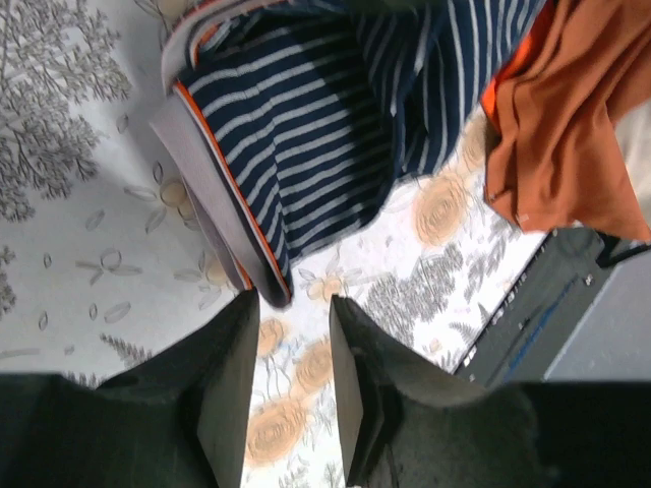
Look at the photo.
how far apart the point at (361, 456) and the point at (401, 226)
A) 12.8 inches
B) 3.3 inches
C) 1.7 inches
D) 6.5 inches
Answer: D)
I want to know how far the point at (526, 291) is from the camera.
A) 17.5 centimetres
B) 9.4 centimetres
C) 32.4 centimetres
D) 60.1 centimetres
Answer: C)
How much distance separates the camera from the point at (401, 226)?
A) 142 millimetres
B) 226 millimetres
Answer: B)
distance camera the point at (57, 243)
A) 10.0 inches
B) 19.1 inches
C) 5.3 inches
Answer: C)
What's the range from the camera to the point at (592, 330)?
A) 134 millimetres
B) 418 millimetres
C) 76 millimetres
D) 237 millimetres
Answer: B)
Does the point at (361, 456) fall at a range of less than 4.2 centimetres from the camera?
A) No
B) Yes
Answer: A)
